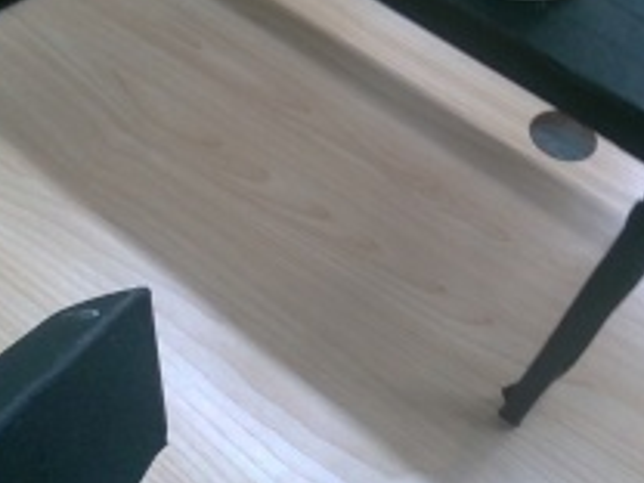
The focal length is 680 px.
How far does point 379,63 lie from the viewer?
0.549 m

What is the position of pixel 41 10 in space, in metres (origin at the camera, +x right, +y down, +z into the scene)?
(-0.224, -0.187, 0.589)

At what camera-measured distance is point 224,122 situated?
51.5cm

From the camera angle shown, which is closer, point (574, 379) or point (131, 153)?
point (574, 379)

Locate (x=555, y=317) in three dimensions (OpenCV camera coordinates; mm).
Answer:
(147, 48, 408)

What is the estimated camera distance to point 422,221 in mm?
456

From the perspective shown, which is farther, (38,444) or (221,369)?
(221,369)

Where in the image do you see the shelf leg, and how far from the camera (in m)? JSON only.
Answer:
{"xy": [592, 298], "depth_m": 0.244}

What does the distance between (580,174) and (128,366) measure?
1.473ft

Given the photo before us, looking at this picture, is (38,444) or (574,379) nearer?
(38,444)

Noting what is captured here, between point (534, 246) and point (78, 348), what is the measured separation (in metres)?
0.401

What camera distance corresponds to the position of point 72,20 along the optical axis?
0.582 meters

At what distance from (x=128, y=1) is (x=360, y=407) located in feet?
1.336

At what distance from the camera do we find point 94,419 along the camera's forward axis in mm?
79

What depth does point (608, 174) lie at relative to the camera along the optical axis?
475 mm

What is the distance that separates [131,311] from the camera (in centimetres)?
8.8

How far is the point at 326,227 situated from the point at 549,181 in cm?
16.5

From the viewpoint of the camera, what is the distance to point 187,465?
36.2cm
